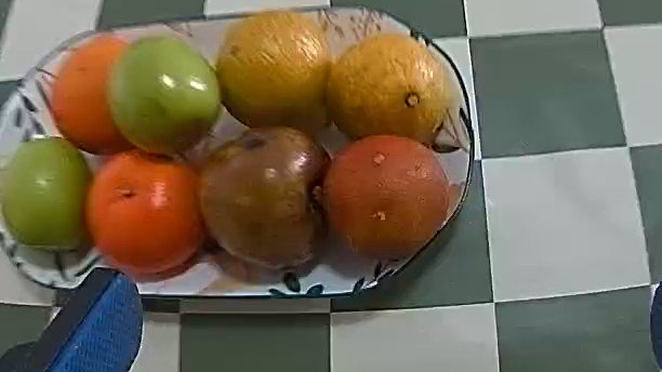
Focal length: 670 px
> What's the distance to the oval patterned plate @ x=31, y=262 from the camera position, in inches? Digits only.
12.3
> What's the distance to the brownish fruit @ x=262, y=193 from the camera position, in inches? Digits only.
10.8
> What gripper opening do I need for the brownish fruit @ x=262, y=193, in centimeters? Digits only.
5.4
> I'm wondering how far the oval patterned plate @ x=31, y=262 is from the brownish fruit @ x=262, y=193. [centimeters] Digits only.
15.2
